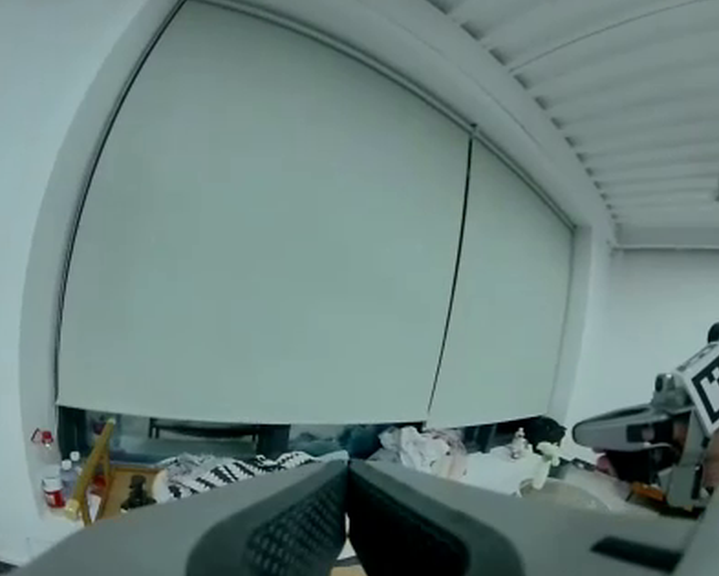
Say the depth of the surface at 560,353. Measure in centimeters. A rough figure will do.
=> Approximately 236 cm.
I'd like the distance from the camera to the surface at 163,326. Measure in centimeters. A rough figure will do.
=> Approximately 83 cm.
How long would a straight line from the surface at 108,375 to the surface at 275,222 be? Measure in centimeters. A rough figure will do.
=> Approximately 84 cm.
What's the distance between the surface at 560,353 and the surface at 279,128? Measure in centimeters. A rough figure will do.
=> Approximately 294 cm.
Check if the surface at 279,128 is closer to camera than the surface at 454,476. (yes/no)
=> Yes.
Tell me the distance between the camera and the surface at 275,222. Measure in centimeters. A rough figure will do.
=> Approximately 105 cm.
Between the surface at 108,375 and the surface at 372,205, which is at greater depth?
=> The surface at 372,205.
